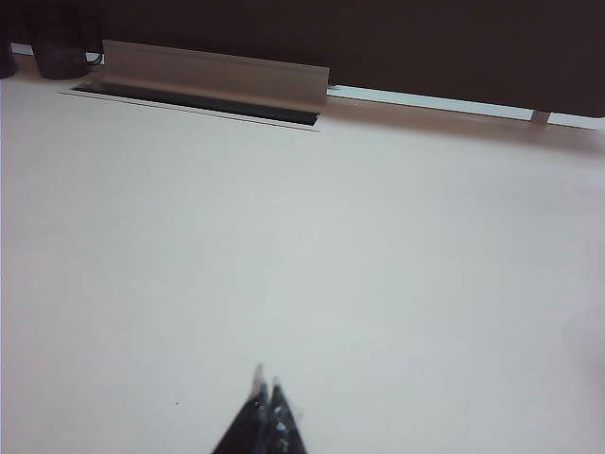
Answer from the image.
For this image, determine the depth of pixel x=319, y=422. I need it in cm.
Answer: Roughly 23.2 centimeters
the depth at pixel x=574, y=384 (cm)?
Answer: Roughly 26.3 centimeters
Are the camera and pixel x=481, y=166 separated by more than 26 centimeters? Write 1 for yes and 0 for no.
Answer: 1
